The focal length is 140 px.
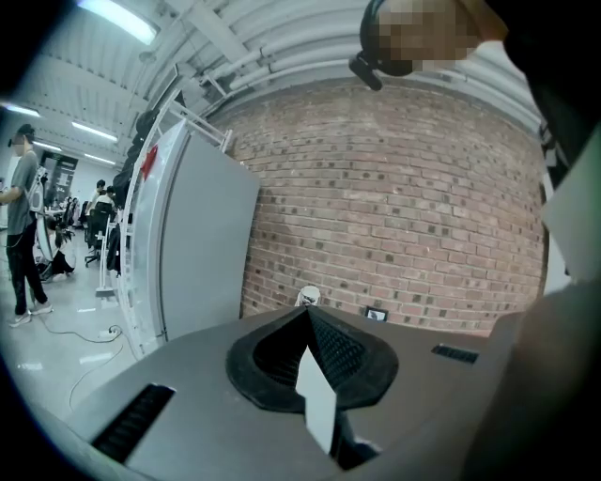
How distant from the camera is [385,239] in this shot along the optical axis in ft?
2.057

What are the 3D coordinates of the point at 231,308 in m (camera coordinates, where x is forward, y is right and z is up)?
(0.746, -0.434, -0.420)

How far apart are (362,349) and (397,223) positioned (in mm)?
710

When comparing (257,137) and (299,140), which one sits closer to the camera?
(299,140)

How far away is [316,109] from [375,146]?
525 mm

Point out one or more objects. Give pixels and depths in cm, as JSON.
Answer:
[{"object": "patterned cup", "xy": [307, 298], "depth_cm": 61.9}]

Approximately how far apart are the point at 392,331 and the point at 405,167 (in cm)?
83.2

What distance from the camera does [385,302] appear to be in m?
0.602

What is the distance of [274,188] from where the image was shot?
861 mm

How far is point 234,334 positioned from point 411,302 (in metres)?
0.789

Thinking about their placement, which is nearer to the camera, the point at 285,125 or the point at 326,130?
the point at 326,130

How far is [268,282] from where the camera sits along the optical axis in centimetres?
83.4

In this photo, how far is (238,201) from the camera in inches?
27.01

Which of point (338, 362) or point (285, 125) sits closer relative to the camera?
point (338, 362)

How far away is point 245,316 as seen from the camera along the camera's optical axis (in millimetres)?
884

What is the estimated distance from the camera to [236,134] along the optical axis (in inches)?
42.11

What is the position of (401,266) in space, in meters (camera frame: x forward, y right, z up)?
(0.591, 0.463, -0.132)

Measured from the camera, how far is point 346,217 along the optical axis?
698 millimetres
